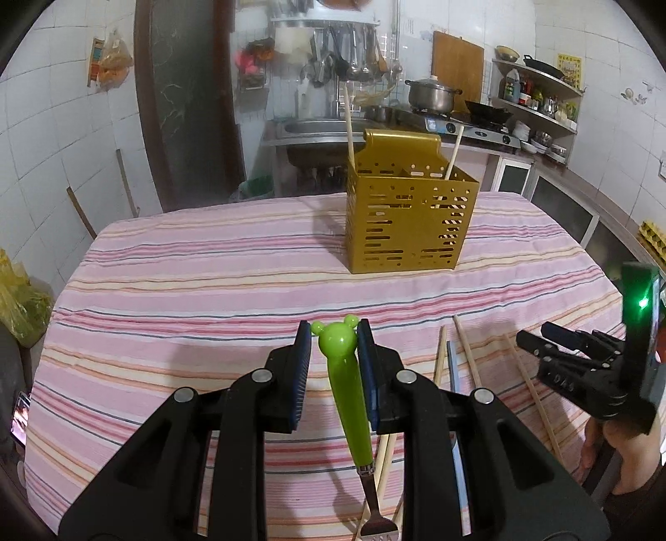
[request] Tell me the distance from the viewpoint to pixel (401, 209). [millimeters]
[reply] 275
[request] Which is nearest the camera out of pixel (388, 72) and the gold utensil holder at (410, 217)?
[reply] gold utensil holder at (410, 217)
[request] What's the spatial distance between the striped tablecloth at (208, 283) and pixel (475, 382)? [millimeters]
[reply] 329
[request] Which sits further from the lens, pixel (228, 95) or the striped tablecloth at (208, 283)?
[reply] pixel (228, 95)
[request] checking depth order, pixel (202, 178) or pixel (475, 382) nearer the camera?
[reply] pixel (475, 382)
[request] Depth to pixel (394, 247), please. [millimeters]
[reply] 308
[request] Pixel (514, 282) closer than 500 millimetres to the lens? True or false?
[reply] True.
[request] Distance between pixel (394, 247) and pixel (401, 209) please
[millimeters]
[reply] 53
